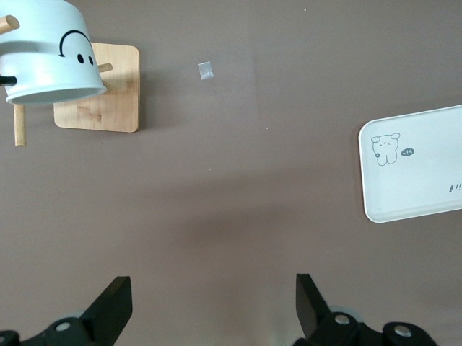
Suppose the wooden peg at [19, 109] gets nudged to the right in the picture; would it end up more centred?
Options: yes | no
yes
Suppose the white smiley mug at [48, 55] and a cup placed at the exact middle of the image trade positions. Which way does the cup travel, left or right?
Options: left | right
left
